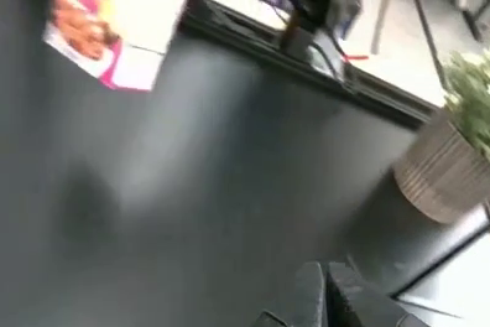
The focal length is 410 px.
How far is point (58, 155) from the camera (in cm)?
36.5
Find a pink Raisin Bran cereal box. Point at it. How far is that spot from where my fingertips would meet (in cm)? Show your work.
Where the fingertips would meet: pixel (332, 286), depth ≈ 10.9 cm
Pink Raisin Bran cereal box: pixel (110, 31), depth ≈ 30.2 cm
Ahead = object depth - fingertip depth = 30.2 - 10.9 = 19.3 cm
Right of the fingertips ≈ -14.7 cm
Down from the fingertips ≈ -15.8 cm
Total distance = √(ahead² + right² + down²) = √(19.3² + (-14.7)² + (-15.8)²) = 29.0 cm
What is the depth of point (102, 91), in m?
0.434
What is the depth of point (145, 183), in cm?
38.6
